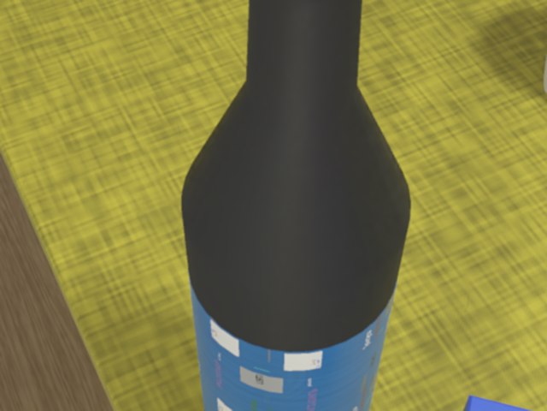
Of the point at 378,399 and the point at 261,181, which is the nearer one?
the point at 261,181

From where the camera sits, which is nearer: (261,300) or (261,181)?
(261,181)

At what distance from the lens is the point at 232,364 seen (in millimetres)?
337

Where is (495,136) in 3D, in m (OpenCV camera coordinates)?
(0.136, -0.042, 0.574)

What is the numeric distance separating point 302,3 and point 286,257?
0.08 meters

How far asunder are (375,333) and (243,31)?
0.34 metres

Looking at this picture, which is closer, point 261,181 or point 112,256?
point 261,181

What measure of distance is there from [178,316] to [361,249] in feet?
0.75

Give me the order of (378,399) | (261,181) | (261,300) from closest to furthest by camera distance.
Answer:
(261,181)
(261,300)
(378,399)

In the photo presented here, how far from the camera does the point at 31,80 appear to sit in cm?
59.9

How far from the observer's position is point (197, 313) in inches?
13.28

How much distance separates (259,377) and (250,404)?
0.03m

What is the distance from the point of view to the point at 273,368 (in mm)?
326

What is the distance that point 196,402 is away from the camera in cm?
46.6

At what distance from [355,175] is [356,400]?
129 mm

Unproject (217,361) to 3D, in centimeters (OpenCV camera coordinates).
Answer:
(-2.1, 5.8, 34.6)

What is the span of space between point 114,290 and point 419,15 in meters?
0.29

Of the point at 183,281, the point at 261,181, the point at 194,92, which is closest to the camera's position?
the point at 261,181

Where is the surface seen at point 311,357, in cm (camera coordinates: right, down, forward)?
(1.3, 5.2, 31.9)

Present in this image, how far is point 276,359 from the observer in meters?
0.32

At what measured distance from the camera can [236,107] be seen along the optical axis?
0.897 feet

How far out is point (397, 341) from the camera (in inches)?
19.21

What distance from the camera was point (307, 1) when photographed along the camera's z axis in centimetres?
22.4
